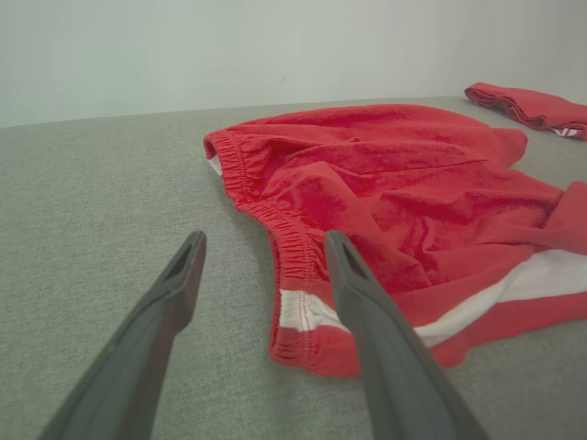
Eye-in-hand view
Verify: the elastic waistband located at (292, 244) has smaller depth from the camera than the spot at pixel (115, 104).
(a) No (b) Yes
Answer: (b)
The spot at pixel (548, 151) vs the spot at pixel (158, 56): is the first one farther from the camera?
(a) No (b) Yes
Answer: (a)
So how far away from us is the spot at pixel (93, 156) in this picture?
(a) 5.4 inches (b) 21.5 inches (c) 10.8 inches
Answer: (c)
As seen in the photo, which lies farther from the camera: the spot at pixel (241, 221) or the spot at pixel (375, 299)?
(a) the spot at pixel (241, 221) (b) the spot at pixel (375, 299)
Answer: (a)
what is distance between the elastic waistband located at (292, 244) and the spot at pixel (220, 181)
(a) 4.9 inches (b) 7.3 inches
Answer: (a)
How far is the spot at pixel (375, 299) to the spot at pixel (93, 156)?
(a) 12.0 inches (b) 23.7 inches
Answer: (a)
